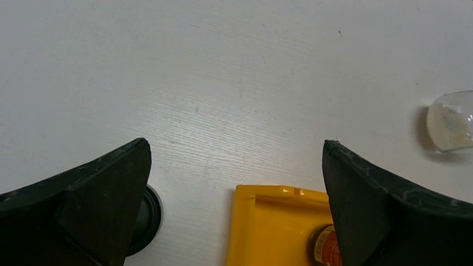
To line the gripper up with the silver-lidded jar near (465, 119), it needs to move 29 cm to the right.
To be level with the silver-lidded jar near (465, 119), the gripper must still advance 17 cm.
